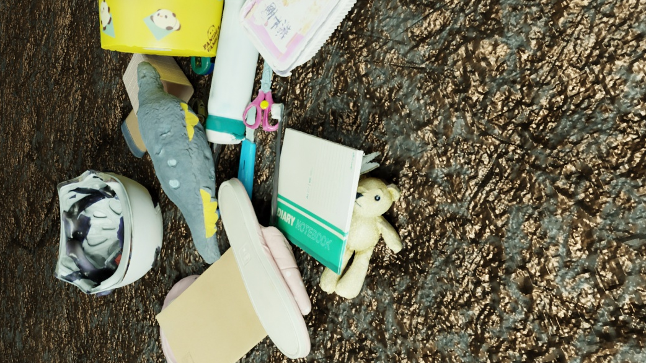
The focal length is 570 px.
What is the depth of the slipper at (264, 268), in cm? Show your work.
Edges: (225, 181), (296, 358)
True size across the line of sight ~ 27.0 cm
Apparent size = sqrt((296 - 225)**2 + (358 - 181)**2) = 191 px
Distance from the camera = focal length * true size / apparent size = 570 * 27.0 / 191 = 80.6 cm
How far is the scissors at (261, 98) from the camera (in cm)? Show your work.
Edges: (265, 61), (274, 131)
True size across the line of sight ~ 10.6 cm
Apparent size = sqrt((274 - 265)**2 + (131 - 61)**2) = 71 px
Distance from the camera = focal length * true size / apparent size = 570 * 10.6 / 71 = 85.1 cm
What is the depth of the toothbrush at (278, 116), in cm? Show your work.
Edges: (277, 103), (275, 224)
True size across the line of sight ~ 17.7 cm
Apparent size = sqrt((277 - 275)**2 + (224 - 103)**2) = 121 px
Distance from the camera = focal length * true size / apparent size = 570 * 17.7 / 121 = 83.4 cm
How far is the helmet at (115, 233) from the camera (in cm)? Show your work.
Edges: (98, 171), (98, 295)
True size across the line of sight ~ 23.3 cm
Apparent size = 295 - 171 = 124 px
Distance from the camera = focal length * true size / apparent size = 570 * 23.3 / 124 = 107.1 cm
